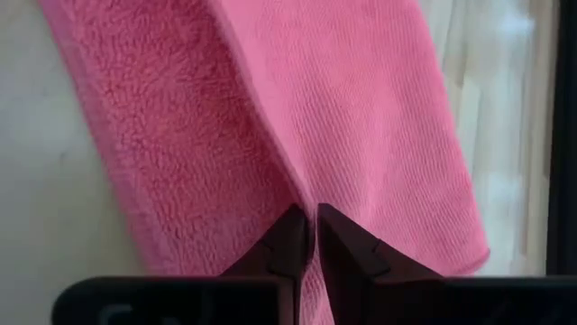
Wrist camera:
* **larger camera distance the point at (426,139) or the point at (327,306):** the point at (426,139)
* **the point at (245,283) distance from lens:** 3 centimeters
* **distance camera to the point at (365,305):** 6 centimeters
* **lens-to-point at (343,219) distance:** 9 centimeters
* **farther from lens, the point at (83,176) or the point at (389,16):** the point at (389,16)
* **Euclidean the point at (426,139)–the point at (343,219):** 9 centimeters
